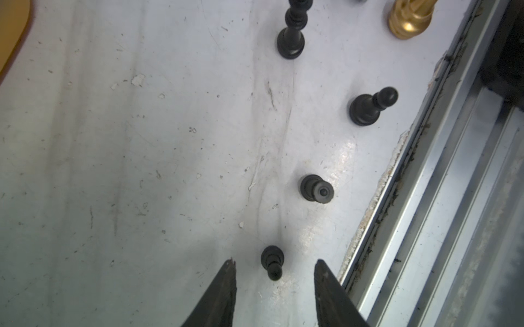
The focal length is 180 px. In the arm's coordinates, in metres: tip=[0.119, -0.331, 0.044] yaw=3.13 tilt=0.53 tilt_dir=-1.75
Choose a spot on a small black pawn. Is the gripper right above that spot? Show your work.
Small black pawn: at (366, 107)
Going straight down, the gripper lands at: (265, 247)
Offset right in the picture ~ 0.067 m
Offset up in the picture ~ 0.086 m
Picture right, in the arm's axes = (cos(yaw), sin(yaw)) = (cos(3.13), sin(3.13)) = (-1.000, 0.012)
Picture up, in the arm's axes = (-sin(yaw), cos(yaw)) = (-0.012, -1.000)
Move = offset right * picture right + offset up * picture up = 0.067 * (-1.000, 0.012) + 0.086 * (-0.012, -1.000) = (-0.068, -0.085) m
Target = tip + move = (0.119, -0.331) + (-0.068, -0.085) = (0.051, -0.416) m
Length of the move = sqrt((-0.068)**2 + (-0.085)**2) = 0.109 m
Lined up (within 0.02 m)? 0.109 >= 0.02, so no
